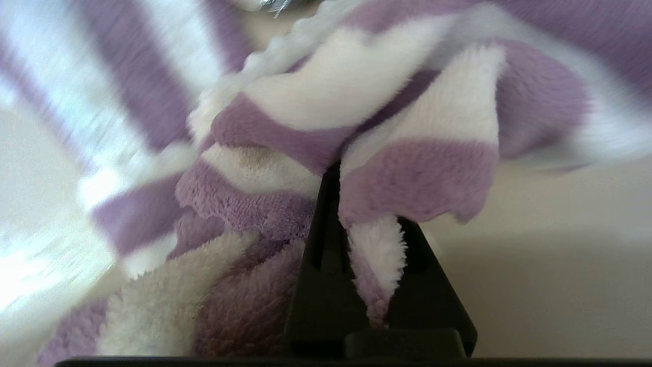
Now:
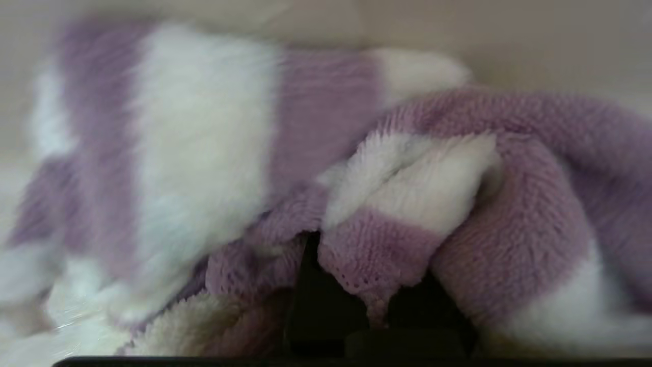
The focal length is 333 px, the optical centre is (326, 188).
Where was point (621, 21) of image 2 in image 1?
out of view
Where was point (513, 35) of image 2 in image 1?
out of view
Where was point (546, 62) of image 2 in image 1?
out of view
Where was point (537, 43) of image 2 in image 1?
out of view
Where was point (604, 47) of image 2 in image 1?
out of view
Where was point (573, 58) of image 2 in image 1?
out of view
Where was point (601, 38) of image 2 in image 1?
out of view
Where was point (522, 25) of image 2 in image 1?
out of view
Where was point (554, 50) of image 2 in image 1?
out of view
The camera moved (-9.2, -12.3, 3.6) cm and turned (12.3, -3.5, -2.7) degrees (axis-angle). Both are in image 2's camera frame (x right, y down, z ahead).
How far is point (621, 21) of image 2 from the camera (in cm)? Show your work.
Match in image 1: out of view, so can't triangulate
Depth by eye ≈ 10.6 cm
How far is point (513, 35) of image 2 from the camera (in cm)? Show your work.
Match in image 1: out of view, so can't triangulate
Depth by eye ≈ 10.8 cm
